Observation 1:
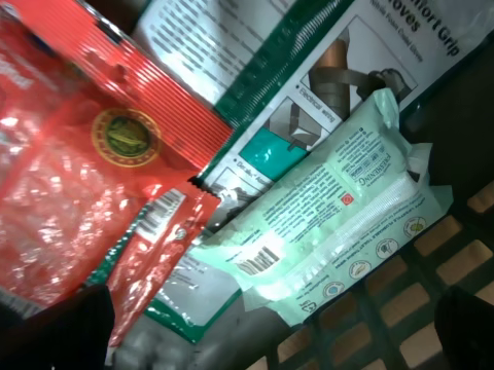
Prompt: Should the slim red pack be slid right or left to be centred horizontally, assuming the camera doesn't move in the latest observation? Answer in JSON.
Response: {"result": "right"}

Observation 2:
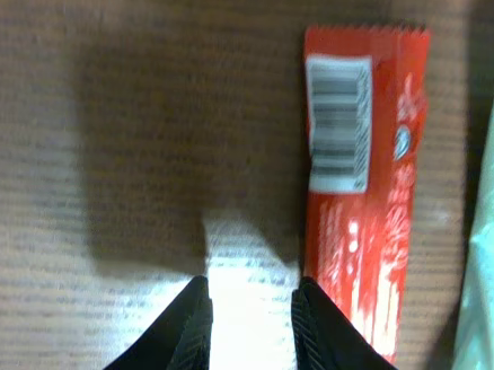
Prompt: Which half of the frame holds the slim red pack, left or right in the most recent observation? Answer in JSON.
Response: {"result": "right"}

